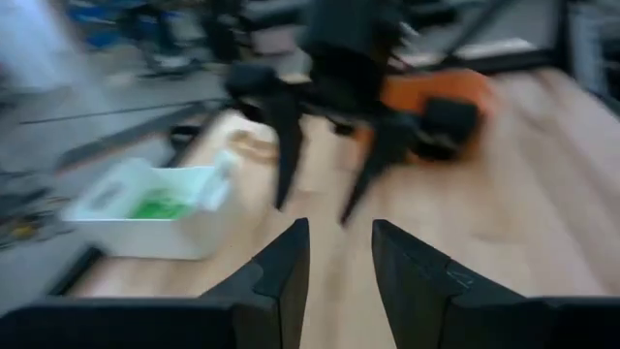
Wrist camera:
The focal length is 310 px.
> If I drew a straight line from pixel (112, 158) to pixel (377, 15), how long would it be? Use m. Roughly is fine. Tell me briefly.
Approximately 3.14 meters.
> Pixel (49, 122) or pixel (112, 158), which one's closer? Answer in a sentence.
It's pixel (112, 158).
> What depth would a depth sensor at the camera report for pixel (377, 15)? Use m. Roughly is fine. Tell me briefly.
Estimated at 0.17 meters.
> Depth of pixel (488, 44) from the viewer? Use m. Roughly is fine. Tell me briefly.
Estimated at 0.72 meters.
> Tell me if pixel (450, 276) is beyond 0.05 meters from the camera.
yes
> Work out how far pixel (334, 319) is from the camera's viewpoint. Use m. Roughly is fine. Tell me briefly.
0.30 meters from the camera.
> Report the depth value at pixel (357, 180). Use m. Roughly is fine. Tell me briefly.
Approximately 0.22 meters.
